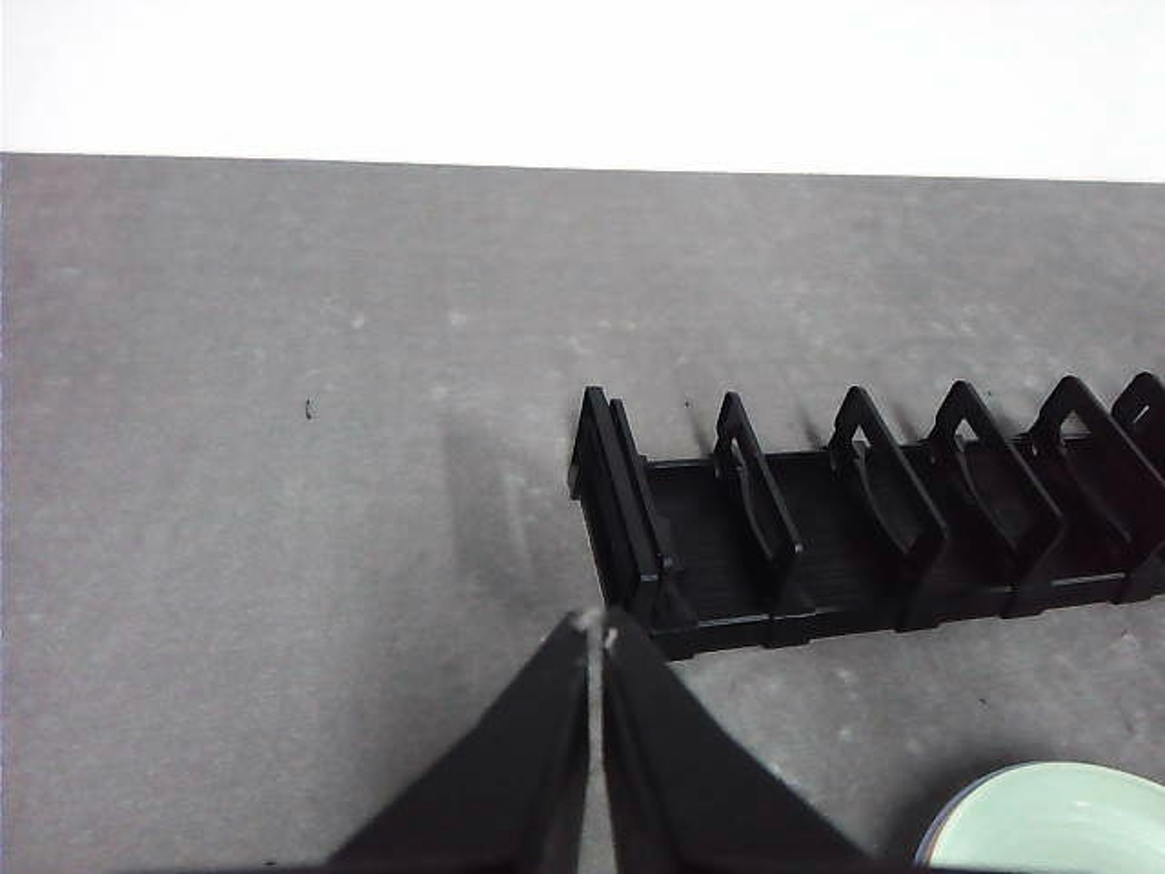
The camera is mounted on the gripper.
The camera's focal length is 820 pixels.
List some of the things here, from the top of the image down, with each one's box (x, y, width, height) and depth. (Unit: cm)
1. black dish rack: [570, 373, 595, 286], 46.4 cm
2. light green plate: [917, 763, 248, 111], 37.2 cm

